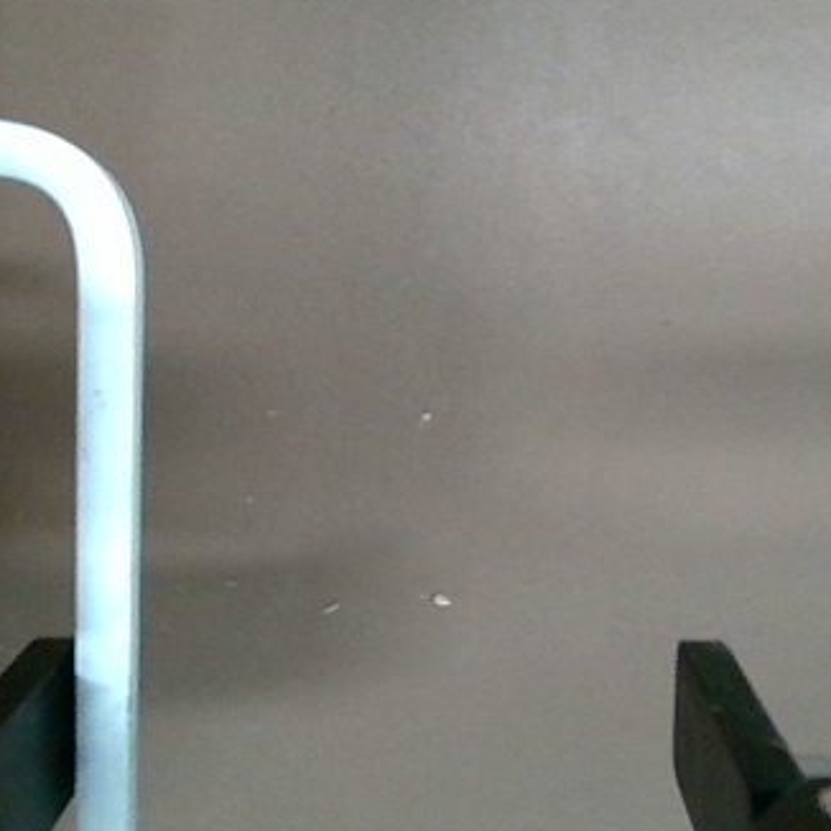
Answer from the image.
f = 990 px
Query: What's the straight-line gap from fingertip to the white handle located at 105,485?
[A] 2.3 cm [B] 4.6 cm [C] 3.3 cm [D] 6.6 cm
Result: [D]
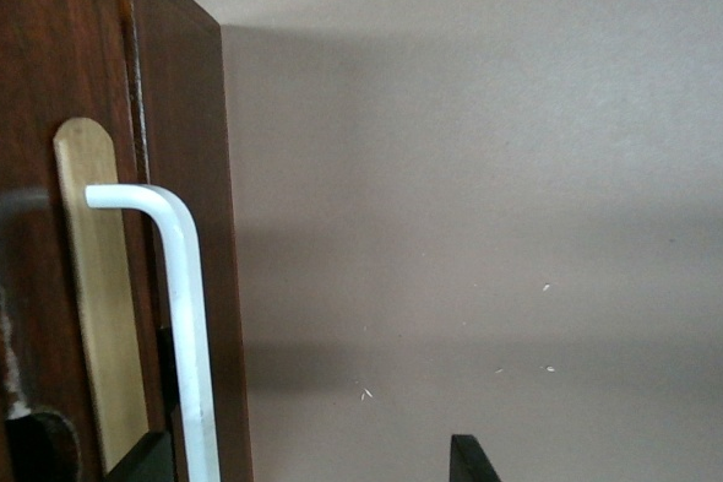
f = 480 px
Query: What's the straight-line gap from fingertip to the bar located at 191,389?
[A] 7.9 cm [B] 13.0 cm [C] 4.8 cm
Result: [C]
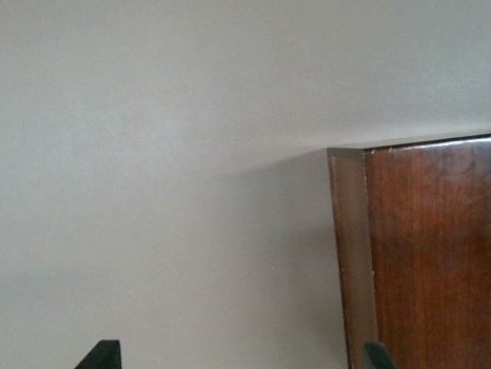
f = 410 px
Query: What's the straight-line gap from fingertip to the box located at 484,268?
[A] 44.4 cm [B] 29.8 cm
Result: [B]
